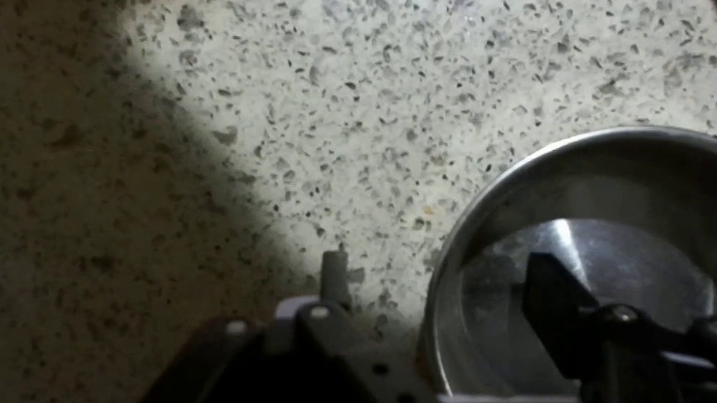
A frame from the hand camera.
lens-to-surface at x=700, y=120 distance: 180 mm
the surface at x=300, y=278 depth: 197 mm
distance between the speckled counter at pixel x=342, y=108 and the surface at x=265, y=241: 57 mm
